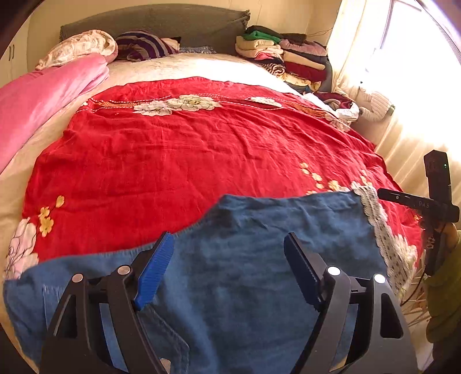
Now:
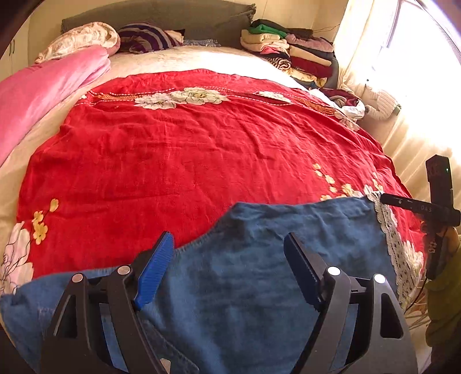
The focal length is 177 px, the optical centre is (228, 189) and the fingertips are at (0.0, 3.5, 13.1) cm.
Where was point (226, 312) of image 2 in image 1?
[214, 292]
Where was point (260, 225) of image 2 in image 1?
[246, 215]
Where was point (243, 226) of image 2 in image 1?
[230, 215]
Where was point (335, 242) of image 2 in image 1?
[319, 231]
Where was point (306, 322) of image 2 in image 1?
[293, 308]
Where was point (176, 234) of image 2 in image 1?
[171, 223]
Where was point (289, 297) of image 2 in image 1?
[273, 281]
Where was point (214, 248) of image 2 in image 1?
[204, 234]
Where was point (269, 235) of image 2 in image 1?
[255, 224]
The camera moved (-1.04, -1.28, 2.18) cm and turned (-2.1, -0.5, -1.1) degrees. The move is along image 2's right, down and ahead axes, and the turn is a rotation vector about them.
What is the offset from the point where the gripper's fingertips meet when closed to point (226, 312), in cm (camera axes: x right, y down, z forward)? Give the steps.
Match in image 1: (214, 292)
Lens distortion: too large to triangulate
Depth by eye ~ 11.2 cm
Right of the camera ~ -0.2 cm
Down from the camera ~ 9.5 cm
From the fingertips = (right, down, depth) - fingertips = (-0.2, 9.5, 11.2) - (0.0, 3.5, 13.1) = (-0.2, 6.0, -1.9) cm
Between the fingers? no
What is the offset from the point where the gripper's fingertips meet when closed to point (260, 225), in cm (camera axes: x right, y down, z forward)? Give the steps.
Match in image 1: (246, 215)
Lens distortion: small
With the camera's turn undone = (246, 215) rotated by (2.1, 0.5, 1.1) degrees = (247, 209)
Parallax in y = 209 - 225 = -16 px
Pixels from centre = 209 - 189 = 20 px
Depth = (focal length * move down - pixels from centre * move ahead) / parallax = (177 * (-1.28) - 20 * 2.18) / (-16) = (-226.56 - 43.6) / (-16) = -270.16 / (-16) = 16.9 cm
Right of the camera ~ 3.1 cm
Down from the camera ~ 3.6 cm
From the fingertips = (right, down, depth) - fingertips = (3.1, 3.6, 16.9) - (0.0, 3.5, 13.1) = (3.1, 0.1, 3.8) cm
Between the fingers? no
